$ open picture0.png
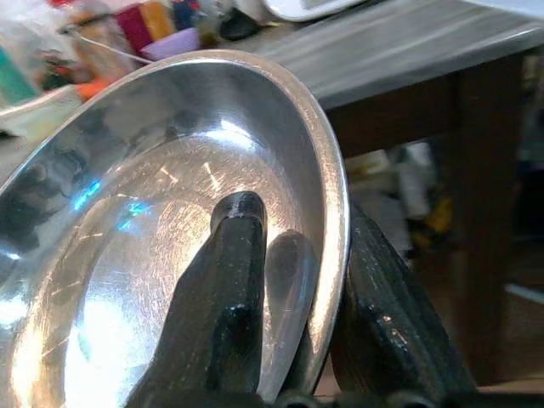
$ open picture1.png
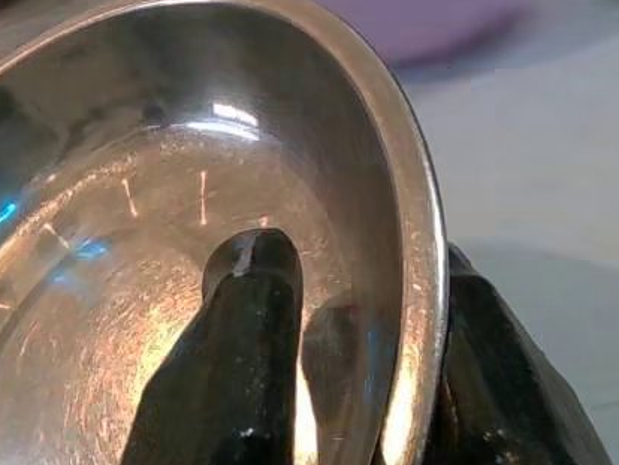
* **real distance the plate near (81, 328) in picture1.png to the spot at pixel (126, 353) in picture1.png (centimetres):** 1.9
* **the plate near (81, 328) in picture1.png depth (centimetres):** 14.6
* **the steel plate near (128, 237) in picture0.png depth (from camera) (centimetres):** 15.8
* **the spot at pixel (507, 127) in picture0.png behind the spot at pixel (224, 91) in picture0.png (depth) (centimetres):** 23.0
